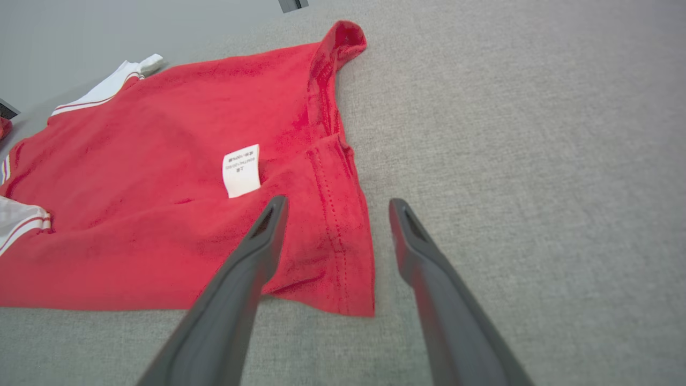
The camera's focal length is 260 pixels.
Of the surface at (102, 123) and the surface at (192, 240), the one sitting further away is the surface at (102, 123).
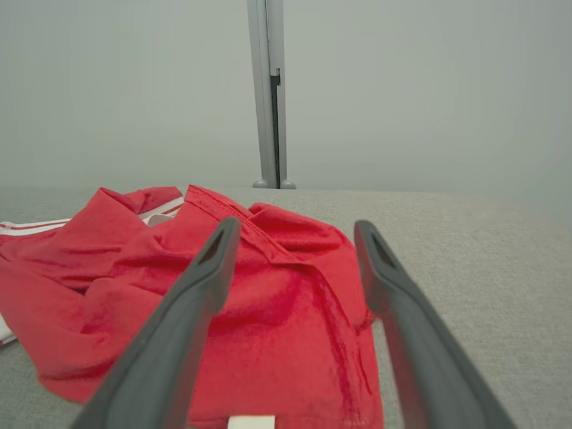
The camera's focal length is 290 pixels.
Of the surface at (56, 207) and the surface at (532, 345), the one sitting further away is the surface at (56, 207).
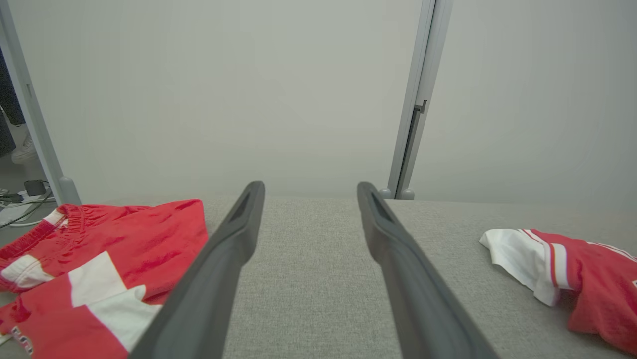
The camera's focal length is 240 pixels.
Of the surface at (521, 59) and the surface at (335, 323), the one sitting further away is the surface at (521, 59).
